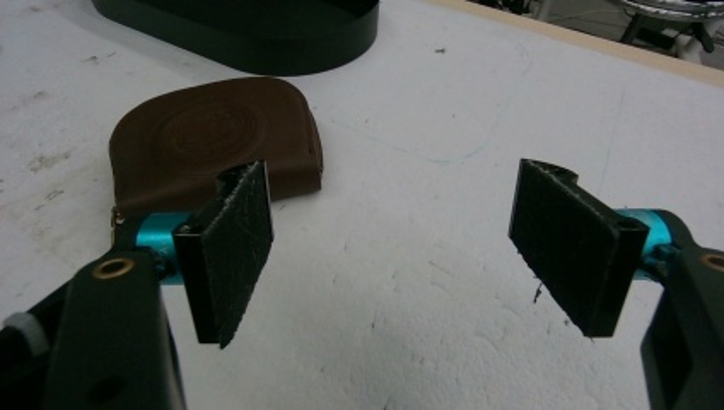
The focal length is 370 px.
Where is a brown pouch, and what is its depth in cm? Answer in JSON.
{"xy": [217, 125], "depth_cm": 19.7}
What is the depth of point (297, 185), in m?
0.195
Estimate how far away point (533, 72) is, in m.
0.290
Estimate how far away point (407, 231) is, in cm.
19.3
